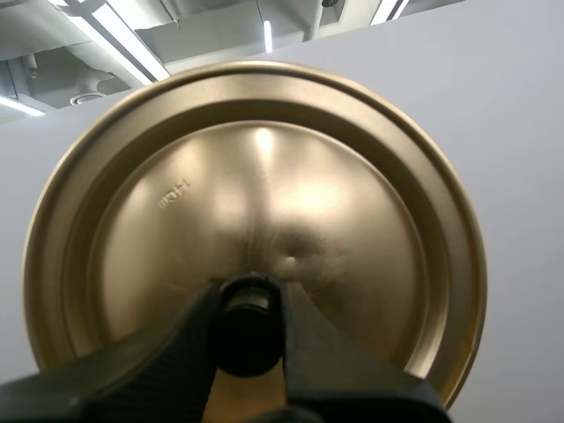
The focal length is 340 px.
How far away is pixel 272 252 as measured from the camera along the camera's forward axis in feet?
0.499

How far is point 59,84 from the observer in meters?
2.578

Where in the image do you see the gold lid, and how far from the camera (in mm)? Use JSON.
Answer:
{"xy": [263, 176], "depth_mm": 152}

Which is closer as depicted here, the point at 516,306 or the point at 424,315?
the point at 424,315

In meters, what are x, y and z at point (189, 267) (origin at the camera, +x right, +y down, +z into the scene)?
(-0.044, 0.025, 0.152)

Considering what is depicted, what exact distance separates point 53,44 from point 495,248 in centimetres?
291.8

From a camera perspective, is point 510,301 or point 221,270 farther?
point 510,301

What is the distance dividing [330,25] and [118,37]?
1769mm

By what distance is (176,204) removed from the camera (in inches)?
5.99

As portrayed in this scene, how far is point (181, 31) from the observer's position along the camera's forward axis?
2.481m

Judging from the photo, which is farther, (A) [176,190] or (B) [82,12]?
(B) [82,12]

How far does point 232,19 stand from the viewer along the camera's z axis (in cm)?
250.2

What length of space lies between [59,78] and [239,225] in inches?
123.50

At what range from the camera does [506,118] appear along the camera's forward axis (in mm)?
356

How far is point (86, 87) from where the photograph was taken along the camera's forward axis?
260.0 centimetres

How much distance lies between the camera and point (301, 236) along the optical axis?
0.153 meters

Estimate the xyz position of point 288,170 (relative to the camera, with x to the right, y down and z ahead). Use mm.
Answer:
(0, -18, 152)

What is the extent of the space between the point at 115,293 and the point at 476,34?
414 mm
